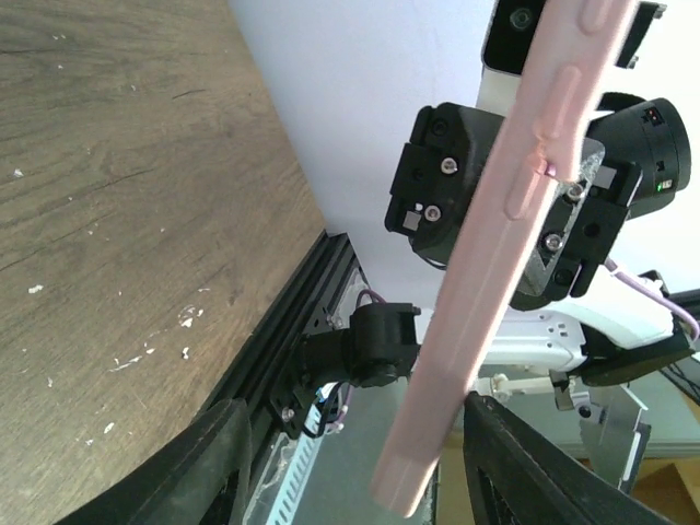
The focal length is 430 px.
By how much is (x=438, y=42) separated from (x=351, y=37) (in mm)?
130

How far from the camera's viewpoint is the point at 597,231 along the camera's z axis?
190mm

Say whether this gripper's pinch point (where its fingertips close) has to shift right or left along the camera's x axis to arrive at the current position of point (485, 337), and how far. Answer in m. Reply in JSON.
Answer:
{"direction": "right", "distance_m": 0.025}

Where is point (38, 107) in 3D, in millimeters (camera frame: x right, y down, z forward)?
(-227, -114, 304)

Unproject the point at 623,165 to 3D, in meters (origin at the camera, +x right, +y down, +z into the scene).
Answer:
(0.119, -0.044, 0.187)

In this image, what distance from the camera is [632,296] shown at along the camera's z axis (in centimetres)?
39.3

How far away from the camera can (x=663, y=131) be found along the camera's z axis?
0.770 feet

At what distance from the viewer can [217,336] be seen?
41.7 cm

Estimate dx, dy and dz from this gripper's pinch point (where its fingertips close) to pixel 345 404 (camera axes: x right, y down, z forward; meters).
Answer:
(-0.014, 0.162, 0.516)

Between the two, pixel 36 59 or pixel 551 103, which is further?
pixel 36 59

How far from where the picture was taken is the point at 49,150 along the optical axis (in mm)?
304

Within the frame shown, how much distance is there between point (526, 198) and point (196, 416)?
1.200 feet

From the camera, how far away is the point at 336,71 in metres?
0.670

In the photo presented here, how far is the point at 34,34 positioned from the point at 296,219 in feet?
1.219

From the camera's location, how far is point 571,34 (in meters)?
0.066

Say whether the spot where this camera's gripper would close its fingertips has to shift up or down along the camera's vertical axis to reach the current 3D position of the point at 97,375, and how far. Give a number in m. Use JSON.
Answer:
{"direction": "down", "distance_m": 0.041}

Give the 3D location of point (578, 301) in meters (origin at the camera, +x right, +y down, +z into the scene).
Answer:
(0.206, 0.032, 0.393)

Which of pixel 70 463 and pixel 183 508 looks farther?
pixel 70 463

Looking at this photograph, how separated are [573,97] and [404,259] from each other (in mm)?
738

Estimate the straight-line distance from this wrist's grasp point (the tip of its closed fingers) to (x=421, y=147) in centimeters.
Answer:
15.1

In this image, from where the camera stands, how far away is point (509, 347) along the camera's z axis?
0.473 meters

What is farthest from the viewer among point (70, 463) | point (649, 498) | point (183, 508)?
point (649, 498)

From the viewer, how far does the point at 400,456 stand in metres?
0.097

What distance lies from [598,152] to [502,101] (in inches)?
1.93

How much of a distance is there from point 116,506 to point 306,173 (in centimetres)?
73.2

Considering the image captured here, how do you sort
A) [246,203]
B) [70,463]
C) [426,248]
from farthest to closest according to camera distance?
[246,203] → [70,463] → [426,248]

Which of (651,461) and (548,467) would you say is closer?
(548,467)
